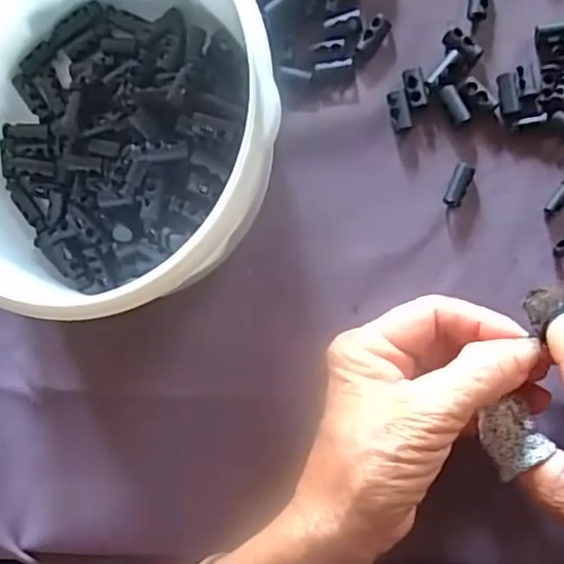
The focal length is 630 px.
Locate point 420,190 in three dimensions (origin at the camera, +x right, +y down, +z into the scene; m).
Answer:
(0.067, -0.040, 0.307)

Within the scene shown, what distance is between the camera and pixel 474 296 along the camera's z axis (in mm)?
300

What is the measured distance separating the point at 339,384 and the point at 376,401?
2.1 cm

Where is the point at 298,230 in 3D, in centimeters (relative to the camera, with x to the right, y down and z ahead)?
(0.9, -2.1, 31.2)

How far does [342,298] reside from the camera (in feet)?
1.008

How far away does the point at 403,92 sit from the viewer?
306mm

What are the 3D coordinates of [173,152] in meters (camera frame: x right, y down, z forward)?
(-0.047, -0.053, 0.292)

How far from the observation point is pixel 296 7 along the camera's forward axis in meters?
0.315

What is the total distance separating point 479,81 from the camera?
30.1cm

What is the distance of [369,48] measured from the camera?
1.032ft

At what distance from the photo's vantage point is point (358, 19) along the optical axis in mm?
316

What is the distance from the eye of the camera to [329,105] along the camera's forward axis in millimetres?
318

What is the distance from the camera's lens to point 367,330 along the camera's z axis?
25.8cm
